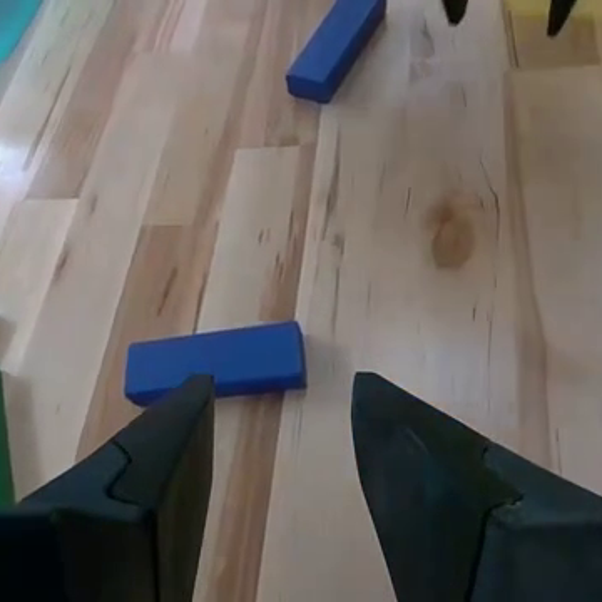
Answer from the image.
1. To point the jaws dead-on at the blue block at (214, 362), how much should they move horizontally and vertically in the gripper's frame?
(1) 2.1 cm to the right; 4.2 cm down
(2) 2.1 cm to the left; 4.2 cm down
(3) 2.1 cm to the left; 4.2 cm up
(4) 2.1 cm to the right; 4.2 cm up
(2) 2.1 cm to the left; 4.2 cm down
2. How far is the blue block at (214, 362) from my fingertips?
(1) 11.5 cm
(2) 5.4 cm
(1) 11.5 cm
